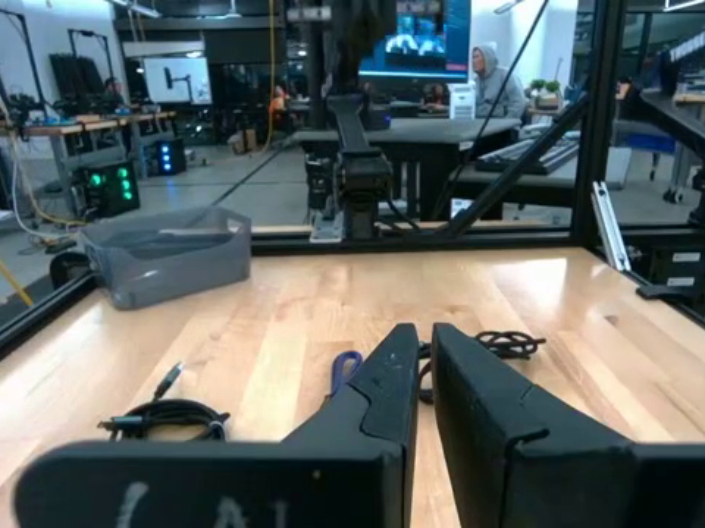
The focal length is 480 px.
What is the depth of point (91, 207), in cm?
426.7
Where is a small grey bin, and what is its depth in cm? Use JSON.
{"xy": [165, 255], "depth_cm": 58.0}
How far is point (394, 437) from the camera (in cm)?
5.9
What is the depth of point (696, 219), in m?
0.81
